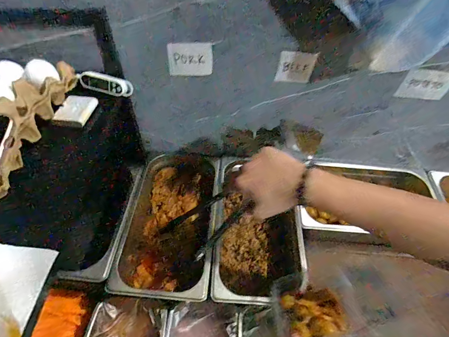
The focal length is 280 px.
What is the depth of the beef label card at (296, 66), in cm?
49.3
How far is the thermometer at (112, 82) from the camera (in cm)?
48.2
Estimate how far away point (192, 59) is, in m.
0.49
